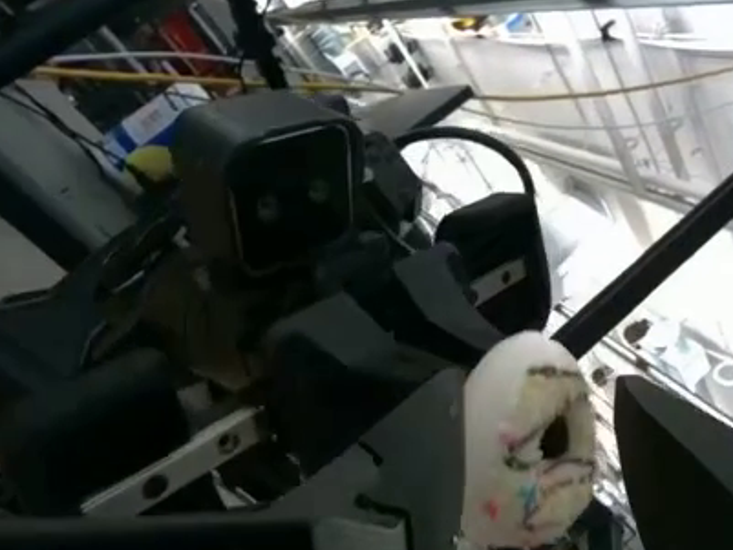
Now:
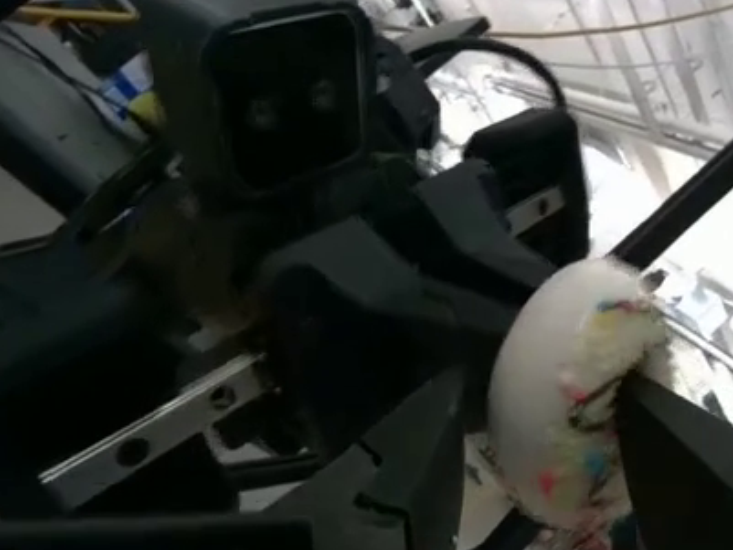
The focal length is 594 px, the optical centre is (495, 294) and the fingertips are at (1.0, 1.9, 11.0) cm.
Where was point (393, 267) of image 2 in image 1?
[372, 335]
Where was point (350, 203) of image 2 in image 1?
[331, 286]
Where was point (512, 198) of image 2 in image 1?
[478, 271]
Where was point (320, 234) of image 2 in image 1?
[314, 307]
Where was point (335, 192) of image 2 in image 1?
[319, 276]
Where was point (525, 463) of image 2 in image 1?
[473, 494]
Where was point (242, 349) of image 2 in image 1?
[244, 403]
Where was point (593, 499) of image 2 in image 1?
[527, 524]
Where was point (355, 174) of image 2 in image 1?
[341, 255]
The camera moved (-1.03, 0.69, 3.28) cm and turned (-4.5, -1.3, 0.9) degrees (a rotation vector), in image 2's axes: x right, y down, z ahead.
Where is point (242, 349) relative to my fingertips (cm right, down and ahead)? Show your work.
In image 1: (244, 403)
Lens distortion: small, but the shift is too small to rely on once the turn is undone
Depth ≈ 14.8 cm
Right of the camera = (x - centre x) * depth / focal length = (242 - 495) * 14.8 / 594 = -6.3 cm
Down from the camera = (y - centre y) * depth / focal length = (349 - 294) * 14.8 / 594 = 1.4 cm
From the fingertips = (right, down, depth) - fingertips = (-6.3, 1.4, 14.8) - (1.0, 1.9, 11.0) = (-7.3, -0.5, 3.8) cm
Is that point where the fingertips would close? no
